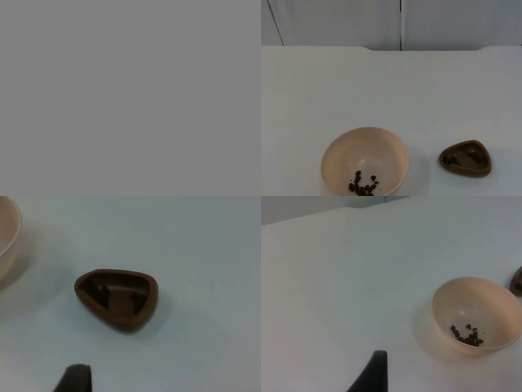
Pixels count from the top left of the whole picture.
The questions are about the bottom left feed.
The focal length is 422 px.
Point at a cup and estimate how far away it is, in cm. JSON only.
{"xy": [118, 320], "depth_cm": 43.9}
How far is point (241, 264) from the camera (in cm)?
51.4
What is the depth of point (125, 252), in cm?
53.3
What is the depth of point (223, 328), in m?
0.45
